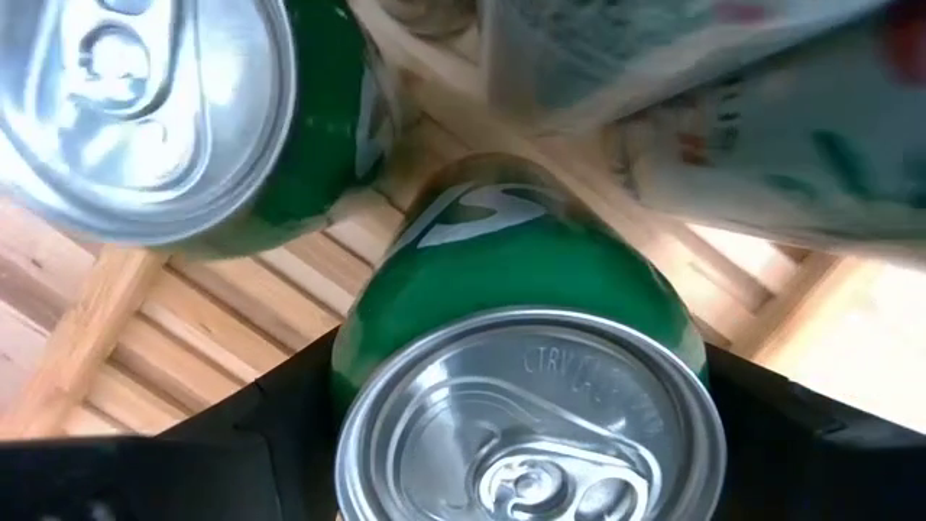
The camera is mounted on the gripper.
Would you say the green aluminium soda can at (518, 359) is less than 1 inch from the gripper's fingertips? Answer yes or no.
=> No.
